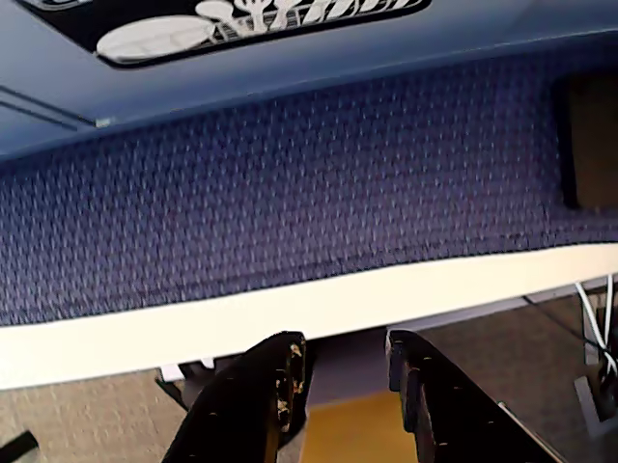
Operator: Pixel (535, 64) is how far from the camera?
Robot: Pixel (535, 64) sits about 251 mm away.
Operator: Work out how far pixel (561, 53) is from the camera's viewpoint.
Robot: 251 mm or so.
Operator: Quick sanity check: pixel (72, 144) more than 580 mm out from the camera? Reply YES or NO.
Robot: NO.
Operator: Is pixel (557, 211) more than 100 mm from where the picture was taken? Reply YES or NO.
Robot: YES.
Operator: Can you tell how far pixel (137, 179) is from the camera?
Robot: It's about 262 mm away.
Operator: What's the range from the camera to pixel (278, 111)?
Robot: Estimated at 256 mm.
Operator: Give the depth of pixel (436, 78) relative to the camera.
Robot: Roughly 254 mm.
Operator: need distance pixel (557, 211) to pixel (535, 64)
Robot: Straight line: 62 mm.
